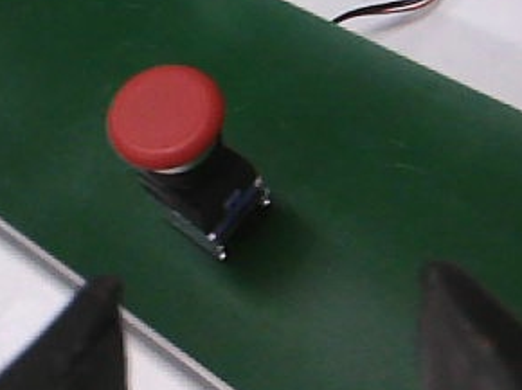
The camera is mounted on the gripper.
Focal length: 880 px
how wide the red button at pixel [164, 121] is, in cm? 3.5 centimetres
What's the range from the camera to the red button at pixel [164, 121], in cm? 27.0 centimetres
